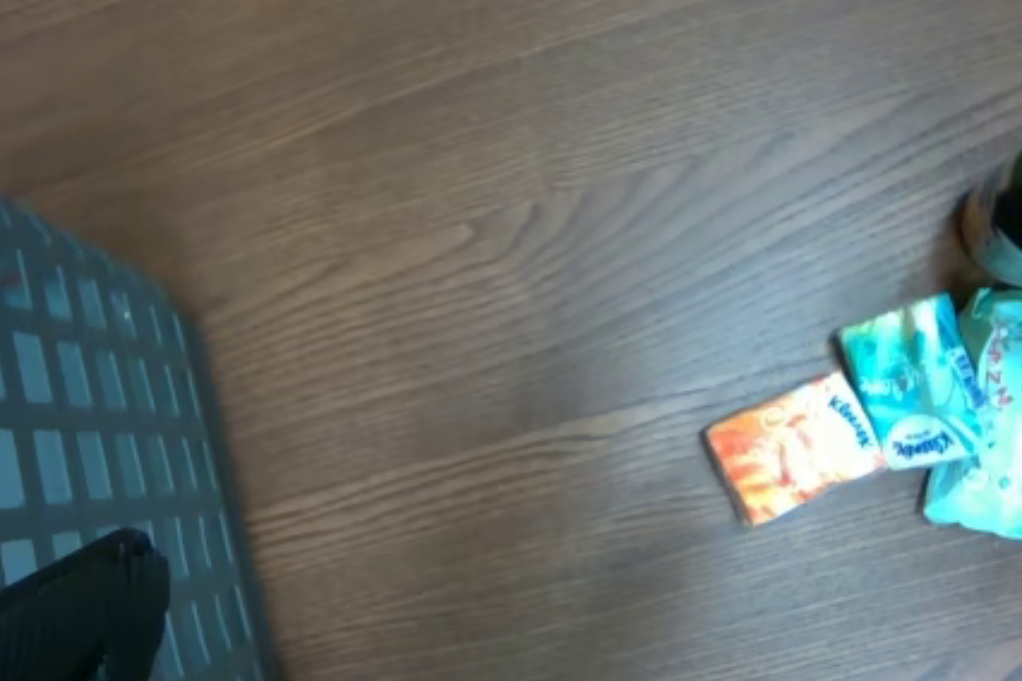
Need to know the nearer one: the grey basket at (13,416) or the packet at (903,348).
grey basket
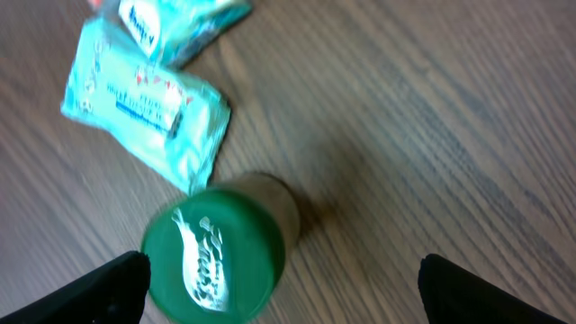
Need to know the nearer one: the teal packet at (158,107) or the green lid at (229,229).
green lid
